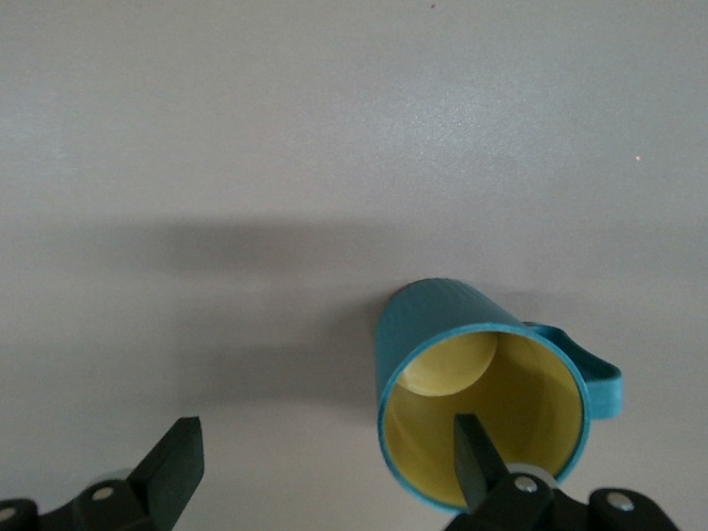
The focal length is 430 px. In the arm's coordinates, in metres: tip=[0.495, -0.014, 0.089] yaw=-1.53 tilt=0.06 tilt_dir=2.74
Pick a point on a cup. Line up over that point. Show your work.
Cup: at (456, 354)
Spot straight below the gripper: (340, 344)
Offset right in the image ≈ 0.067 m
Offset up in the image ≈ -0.005 m
Image right, in the arm's axes = (cos(yaw), sin(yaw)) = (cos(-1.53), sin(-1.53)) = (0.041, -0.999)
Image up, in the arm's axes = (-sin(yaw), cos(yaw)) = (0.999, 0.041)
Move = offset right × image right + offset up × image up = 0.067 × (0.041, -0.999) + (-0.005) × (0.999, 0.041) = (-0.002, -0.067) m
Goal = tip + move = (0.495, -0.014) + (-0.002, -0.067) = (0.493, -0.081) m
Distance to move = √((-0.002)² + (-0.067)²) = 0.067 m
Lined up to begin with (within 0.02 m)? 0.067 ≥ 0.02, so no
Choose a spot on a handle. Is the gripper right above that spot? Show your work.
Handle: at (601, 375)
Spot straight below the gripper: (340, 344)
Offset right in the image ≈ 0.111 m
Offset up in the image ≈ 0.012 m, after correcting for the viewing angle (in raw pixels, the point is below the landing spot)
Image right, in the arm's axes = (cos(yaw), sin(yaw)) = (cos(-1.53), sin(-1.53)) = (0.041, -0.999)
Image up, in the arm's axes = (-sin(yaw), cos(yaw)) = (0.999, 0.041)
Move = offset right × image right + offset up × image up = 0.111 × (0.041, -0.999) + 0.012 × (0.999, 0.041) = (0.017, -0.110) m
Goal = tip + move = (0.495, -0.014) + (0.017, -0.110) = (0.512, -0.124) m
Distance to move = √(0.017² + (-0.110)²) = 0.111 m
Lined up (within 0.02 m)? 0.111 ≥ 0.02, so no
